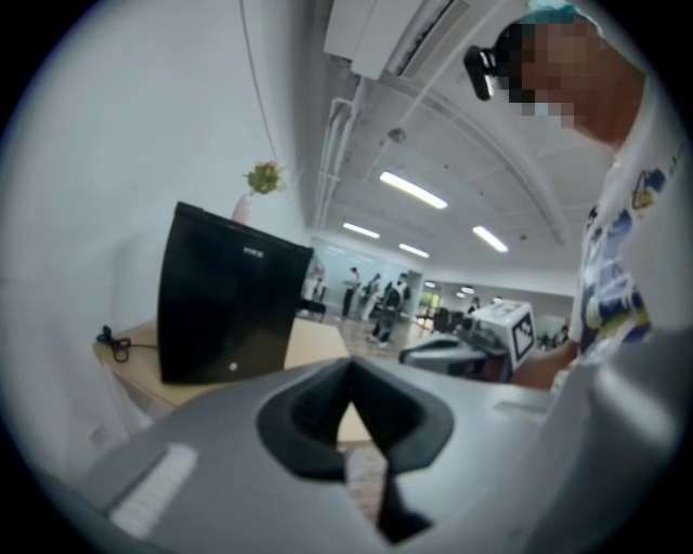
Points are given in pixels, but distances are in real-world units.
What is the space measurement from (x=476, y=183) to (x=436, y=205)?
1.043 meters

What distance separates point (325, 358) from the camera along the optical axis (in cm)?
77.7

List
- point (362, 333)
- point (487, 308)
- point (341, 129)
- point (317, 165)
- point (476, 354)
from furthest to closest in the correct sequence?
1. point (362, 333)
2. point (317, 165)
3. point (341, 129)
4. point (487, 308)
5. point (476, 354)

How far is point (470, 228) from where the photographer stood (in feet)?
12.804

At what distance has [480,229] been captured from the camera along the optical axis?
268.4 centimetres

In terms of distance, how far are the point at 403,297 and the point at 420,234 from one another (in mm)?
3000

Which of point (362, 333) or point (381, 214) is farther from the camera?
point (381, 214)

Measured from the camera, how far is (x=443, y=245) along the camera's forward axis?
5119mm

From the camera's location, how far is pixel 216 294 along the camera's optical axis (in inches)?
13.32

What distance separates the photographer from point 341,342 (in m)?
1.046

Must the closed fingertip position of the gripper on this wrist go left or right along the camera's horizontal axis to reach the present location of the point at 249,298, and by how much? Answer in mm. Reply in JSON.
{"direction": "left", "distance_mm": 280}

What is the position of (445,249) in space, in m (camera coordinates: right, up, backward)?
(3.349, 0.961, -5.091)

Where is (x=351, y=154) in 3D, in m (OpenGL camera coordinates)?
(0.065, 2.418, -2.756)

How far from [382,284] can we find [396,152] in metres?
3.608

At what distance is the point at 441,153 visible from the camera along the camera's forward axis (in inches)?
81.95

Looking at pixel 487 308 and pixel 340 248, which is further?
pixel 340 248

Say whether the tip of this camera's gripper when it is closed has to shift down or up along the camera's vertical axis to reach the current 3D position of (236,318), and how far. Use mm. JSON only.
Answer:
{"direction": "down", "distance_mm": 60}

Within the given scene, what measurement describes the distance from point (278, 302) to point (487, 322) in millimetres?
512

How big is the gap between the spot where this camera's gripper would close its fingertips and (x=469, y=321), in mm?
194

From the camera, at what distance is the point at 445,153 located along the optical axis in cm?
203.9

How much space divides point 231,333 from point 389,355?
9.408 feet

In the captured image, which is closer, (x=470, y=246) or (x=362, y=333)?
(x=362, y=333)

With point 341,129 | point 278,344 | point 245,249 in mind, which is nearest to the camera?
point 245,249

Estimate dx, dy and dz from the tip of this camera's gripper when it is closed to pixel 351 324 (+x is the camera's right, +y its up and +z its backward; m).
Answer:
(0.078, -1.156, -3.998)

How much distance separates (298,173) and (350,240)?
3.035 metres

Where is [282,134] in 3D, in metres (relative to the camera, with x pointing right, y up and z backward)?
(-0.640, 1.388, -1.222)

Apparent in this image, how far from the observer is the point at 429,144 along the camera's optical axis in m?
2.005
